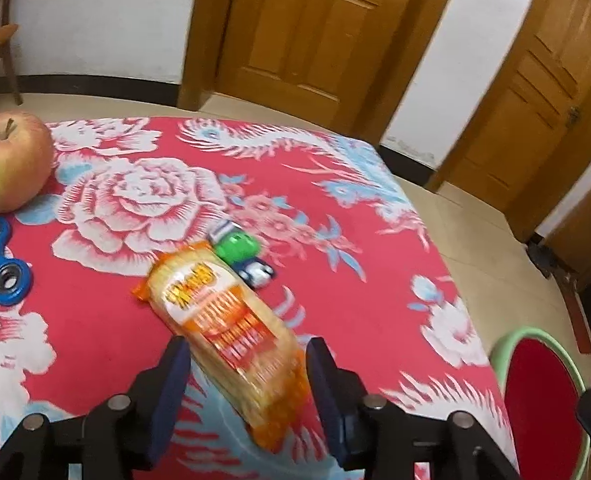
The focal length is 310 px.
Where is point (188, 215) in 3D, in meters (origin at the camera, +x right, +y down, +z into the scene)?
(-0.068, -0.016, 0.188)

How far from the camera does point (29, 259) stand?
0.421 ft

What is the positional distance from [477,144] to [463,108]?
442mm

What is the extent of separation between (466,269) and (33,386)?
1.471 m

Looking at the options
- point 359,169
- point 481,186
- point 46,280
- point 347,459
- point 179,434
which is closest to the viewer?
point 347,459

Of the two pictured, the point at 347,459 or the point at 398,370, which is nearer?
the point at 347,459

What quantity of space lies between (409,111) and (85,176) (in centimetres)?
139.5

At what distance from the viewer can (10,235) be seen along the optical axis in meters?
0.131

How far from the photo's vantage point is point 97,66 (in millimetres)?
1119

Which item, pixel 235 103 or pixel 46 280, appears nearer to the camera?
pixel 46 280

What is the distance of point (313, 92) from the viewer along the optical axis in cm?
146.2

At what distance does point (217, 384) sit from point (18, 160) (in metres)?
0.165

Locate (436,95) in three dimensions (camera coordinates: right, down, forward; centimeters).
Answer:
(66.3, -66.4, 118.3)

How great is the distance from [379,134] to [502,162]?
0.949 meters

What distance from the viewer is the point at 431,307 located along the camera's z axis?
0.673 feet

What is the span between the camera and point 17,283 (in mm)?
111

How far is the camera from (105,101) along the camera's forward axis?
1223 mm

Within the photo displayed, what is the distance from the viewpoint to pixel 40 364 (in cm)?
9.8

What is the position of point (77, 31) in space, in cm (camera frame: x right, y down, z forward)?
(-99.5, -107.3, 94.7)

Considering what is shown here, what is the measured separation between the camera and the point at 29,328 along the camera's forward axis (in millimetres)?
106

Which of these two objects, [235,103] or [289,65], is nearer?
[289,65]

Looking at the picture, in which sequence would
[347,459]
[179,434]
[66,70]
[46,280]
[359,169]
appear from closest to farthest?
[347,459], [179,434], [46,280], [359,169], [66,70]

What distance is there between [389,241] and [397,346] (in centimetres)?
8.9
